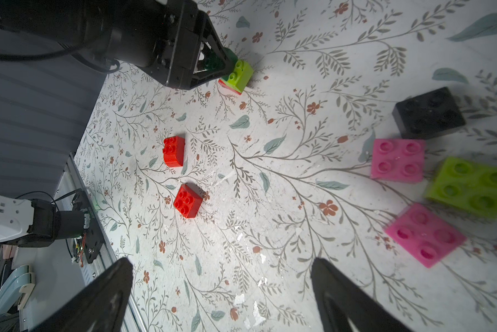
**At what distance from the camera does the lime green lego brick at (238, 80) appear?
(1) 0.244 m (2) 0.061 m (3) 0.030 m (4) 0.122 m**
(1)

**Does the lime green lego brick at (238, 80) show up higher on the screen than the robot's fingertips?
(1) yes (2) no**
(1)

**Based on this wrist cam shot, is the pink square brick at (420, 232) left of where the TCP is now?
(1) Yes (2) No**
(2)

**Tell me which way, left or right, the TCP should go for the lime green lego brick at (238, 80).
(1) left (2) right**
(2)

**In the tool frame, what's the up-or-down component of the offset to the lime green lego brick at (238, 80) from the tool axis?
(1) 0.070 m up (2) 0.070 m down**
(1)

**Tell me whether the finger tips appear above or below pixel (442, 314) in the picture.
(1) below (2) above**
(2)

